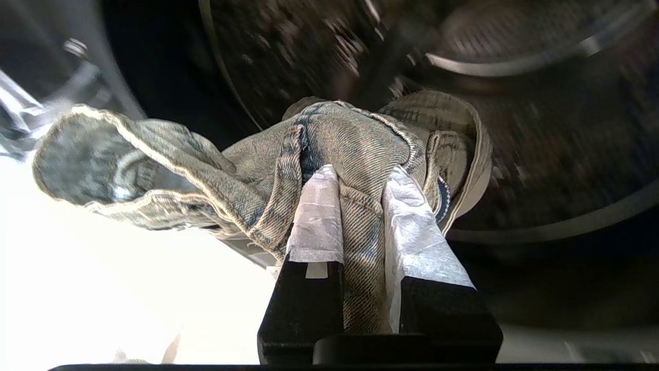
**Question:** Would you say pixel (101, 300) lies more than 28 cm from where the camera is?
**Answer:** yes

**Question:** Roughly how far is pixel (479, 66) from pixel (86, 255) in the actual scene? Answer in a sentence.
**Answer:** The distance from pixel (479, 66) to pixel (86, 255) is 90.5 cm.

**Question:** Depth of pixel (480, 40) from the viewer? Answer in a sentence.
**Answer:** The distance between the lens and pixel (480, 40) is 65.8 cm.

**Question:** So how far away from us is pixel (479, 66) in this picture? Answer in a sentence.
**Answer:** The camera is separated from pixel (479, 66) by 66.8 cm.

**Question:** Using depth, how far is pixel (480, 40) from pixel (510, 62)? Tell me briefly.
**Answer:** Straight-line distance, pixel (480, 40) to pixel (510, 62): 7.5 cm.

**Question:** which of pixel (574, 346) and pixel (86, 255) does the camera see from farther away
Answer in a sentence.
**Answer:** Between pixel (86, 255) and pixel (574, 346), the one that lies farther from the camera is pixel (86, 255).

